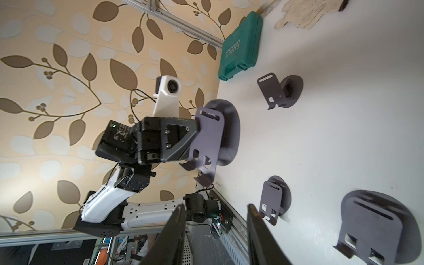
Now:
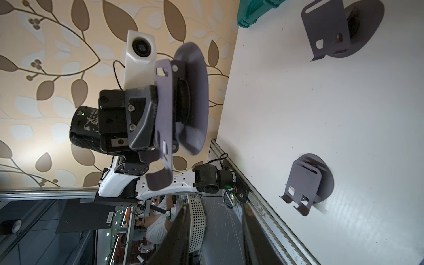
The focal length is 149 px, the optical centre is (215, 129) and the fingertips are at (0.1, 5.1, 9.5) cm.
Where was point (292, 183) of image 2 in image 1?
[264, 200]
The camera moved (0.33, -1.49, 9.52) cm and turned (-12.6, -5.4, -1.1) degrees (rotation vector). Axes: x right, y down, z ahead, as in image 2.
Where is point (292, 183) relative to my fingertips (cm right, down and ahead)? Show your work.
In image 1: (264, 200)
Lens distortion: small
Without the rotation = (264, 200) rotated by (12.6, 5.4, 1.1) degrees = (275, 166)
Disparity in x = 275 − 292 = -17 px
Pixels from centre = 275 − 215 = 60 px
Depth = (focal length × move right − pixels from centre × move ahead) ÷ disparity = (149 × 0.33 − 60 × 9.52) ÷ (-17) = (49.17 − 571.2) ÷ (-17) = -522.03 ÷ (-17) = 30.7 cm
Right of the camera ≈ 16.1 cm
Down from the camera ≈ 10.3 cm
Offset = (right, down, depth) − fingertips = (16.1, 10.3, 30.7) − (0.1, 5.1, 9.5) = (16.0, 5.2, 21.2) cm
Between the fingers? no
